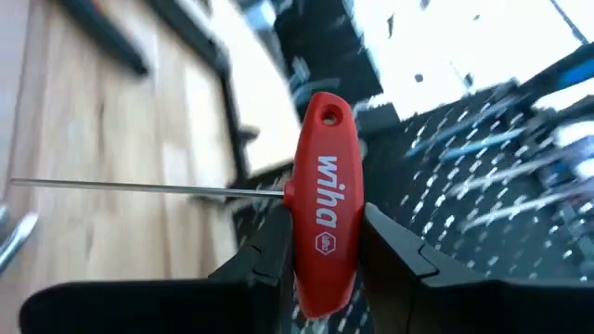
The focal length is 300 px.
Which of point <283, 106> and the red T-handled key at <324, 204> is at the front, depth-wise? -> red T-handled key at <324, 204>
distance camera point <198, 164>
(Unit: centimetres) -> 43.4
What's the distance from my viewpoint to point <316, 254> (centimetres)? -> 9.2
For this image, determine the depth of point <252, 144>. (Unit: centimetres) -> 69.9
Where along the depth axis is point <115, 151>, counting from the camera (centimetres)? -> 29.3
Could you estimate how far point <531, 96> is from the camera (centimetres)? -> 37.4
